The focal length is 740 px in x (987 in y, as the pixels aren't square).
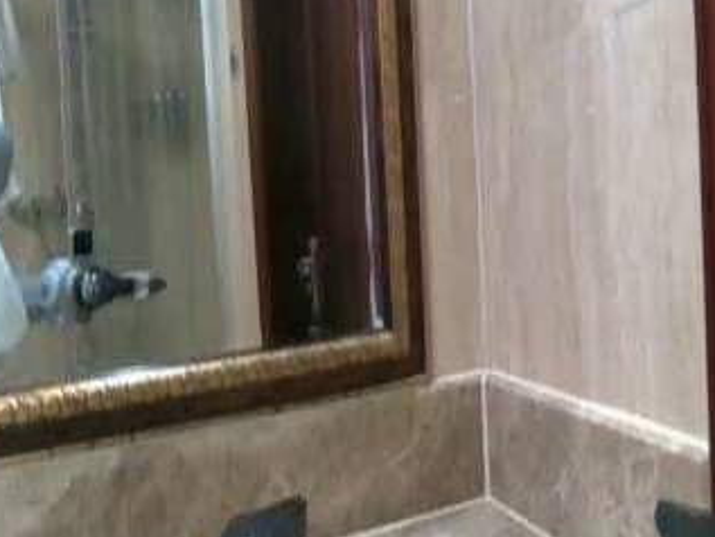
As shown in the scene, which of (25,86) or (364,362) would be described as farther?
(25,86)

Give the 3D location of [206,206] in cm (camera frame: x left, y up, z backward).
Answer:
(35.7, 11.2, -181.5)

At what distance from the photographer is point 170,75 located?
243.8cm

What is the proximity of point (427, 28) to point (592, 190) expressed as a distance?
27.0 centimetres

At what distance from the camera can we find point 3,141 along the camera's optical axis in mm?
1448

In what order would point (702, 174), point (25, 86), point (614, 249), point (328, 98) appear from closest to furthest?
point (702, 174)
point (614, 249)
point (328, 98)
point (25, 86)

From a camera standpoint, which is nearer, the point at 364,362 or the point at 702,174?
the point at 702,174

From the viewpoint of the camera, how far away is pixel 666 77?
0.582 meters

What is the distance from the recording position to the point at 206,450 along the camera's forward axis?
2.477 ft

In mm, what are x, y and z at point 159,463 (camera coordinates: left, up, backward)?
(191, -142, -740)

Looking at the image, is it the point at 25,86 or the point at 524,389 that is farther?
the point at 25,86

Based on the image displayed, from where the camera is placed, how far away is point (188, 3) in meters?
2.414

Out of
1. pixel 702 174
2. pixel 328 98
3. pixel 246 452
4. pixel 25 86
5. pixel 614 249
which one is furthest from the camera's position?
pixel 25 86

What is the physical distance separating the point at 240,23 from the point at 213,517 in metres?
1.214

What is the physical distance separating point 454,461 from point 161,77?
6.089ft

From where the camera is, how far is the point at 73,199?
241.7 cm

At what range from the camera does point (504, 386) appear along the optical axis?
2.691 ft

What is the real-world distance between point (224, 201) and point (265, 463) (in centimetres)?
118.2

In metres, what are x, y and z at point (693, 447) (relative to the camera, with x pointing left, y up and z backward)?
(-0.267, -0.107, -0.559)

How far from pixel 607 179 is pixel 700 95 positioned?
0.461ft

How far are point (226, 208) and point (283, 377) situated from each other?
118.6cm

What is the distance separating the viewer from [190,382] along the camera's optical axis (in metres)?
0.736

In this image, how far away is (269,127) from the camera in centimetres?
180.6
